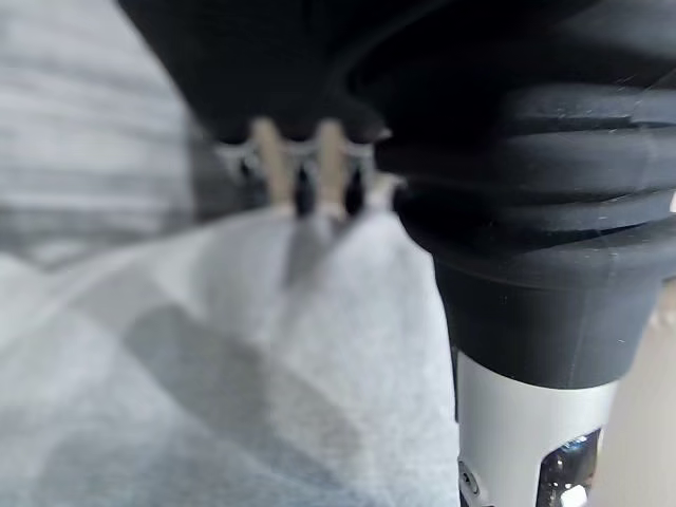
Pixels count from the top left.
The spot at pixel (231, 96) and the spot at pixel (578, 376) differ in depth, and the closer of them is the spot at pixel (578, 376).
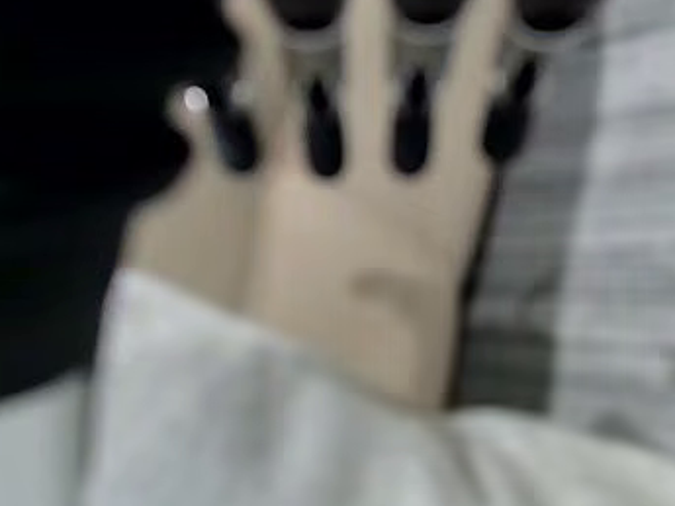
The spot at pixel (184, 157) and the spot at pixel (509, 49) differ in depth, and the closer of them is the spot at pixel (184, 157).
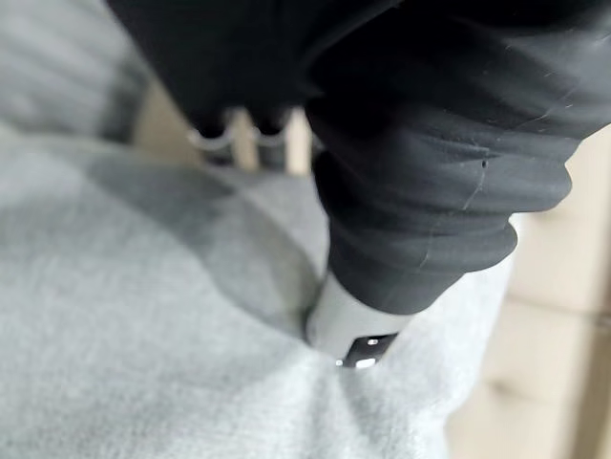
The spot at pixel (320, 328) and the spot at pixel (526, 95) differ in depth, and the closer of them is the spot at pixel (526, 95).
